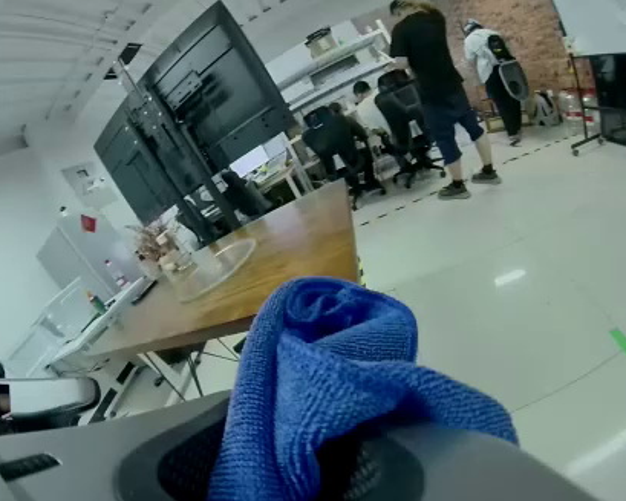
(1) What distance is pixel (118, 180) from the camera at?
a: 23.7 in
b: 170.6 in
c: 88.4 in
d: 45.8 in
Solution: d: 45.8 in
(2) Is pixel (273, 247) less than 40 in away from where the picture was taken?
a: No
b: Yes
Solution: b: Yes
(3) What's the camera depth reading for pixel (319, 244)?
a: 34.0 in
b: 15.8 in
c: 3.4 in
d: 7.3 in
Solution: b: 15.8 in
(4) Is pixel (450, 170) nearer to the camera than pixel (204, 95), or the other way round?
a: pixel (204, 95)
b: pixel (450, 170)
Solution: a: pixel (204, 95)
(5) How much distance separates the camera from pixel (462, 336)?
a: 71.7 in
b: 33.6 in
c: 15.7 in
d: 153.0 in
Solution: b: 33.6 in
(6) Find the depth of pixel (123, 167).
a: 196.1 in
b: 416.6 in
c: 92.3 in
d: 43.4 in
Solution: d: 43.4 in
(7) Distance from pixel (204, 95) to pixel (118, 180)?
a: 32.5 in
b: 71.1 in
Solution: a: 32.5 in
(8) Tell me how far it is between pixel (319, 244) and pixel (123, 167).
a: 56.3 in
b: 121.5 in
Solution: a: 56.3 in
